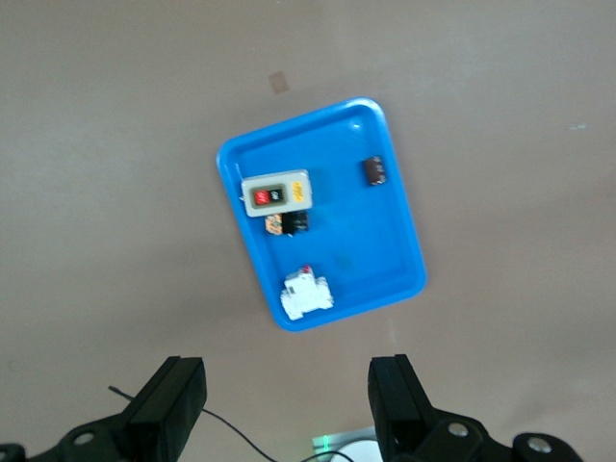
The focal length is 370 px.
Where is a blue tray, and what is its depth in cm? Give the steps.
Pixel: (386, 242)
Endpoints: (293, 119), (358, 313)
Size in the image = √((358 - 293)² + (313 - 119)²) = 205 px
Physical size ≈ 33.0 cm
Depth = focal length × physical size / size in the image = 370 × 33.0 / 205 = 59.6 cm
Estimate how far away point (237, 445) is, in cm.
72.1
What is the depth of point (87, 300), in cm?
65.0
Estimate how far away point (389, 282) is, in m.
0.642
